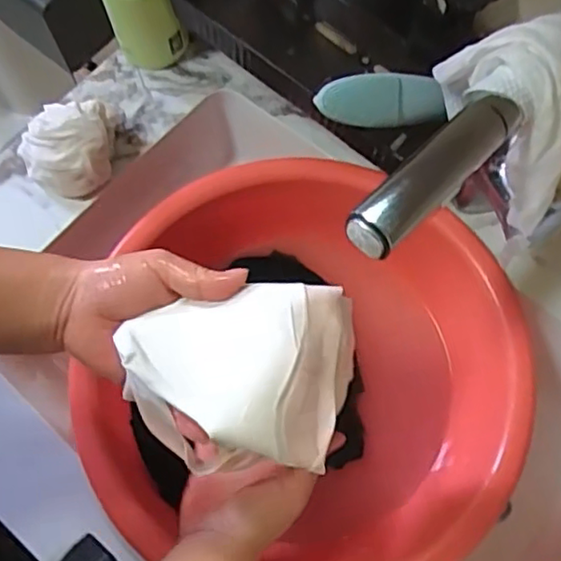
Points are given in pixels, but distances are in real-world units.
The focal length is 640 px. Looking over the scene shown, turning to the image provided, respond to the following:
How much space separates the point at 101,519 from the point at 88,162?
0.291 metres

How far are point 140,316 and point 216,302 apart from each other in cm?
4.8

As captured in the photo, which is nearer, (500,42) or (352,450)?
(500,42)

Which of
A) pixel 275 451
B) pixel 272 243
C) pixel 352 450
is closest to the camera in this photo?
pixel 275 451

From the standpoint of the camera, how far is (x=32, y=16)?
79.9 centimetres

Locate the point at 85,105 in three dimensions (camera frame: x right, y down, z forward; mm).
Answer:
(-171, -153, 561)

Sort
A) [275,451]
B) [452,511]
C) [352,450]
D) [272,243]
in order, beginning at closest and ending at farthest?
[275,451] → [452,511] → [352,450] → [272,243]

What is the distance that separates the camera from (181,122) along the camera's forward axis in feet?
1.977

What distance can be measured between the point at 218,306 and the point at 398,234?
0.422ft

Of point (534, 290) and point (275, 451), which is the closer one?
point (275, 451)

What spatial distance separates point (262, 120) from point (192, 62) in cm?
9.0

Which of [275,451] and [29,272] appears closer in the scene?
[275,451]

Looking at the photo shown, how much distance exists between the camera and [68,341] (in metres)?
0.404

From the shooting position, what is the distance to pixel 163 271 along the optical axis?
0.394 metres

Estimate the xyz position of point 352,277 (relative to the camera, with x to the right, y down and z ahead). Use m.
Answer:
(0.073, -0.003, 0.649)

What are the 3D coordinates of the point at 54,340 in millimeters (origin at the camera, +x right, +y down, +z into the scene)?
(-145, 38, 411)

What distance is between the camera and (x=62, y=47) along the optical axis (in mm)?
837

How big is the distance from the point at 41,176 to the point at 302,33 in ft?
0.851

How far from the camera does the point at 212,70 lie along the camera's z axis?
0.612 m

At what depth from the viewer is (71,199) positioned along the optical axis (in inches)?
22.49

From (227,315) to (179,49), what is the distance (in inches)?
13.25

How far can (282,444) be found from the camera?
0.371 metres

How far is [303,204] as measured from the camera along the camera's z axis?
1.967 feet
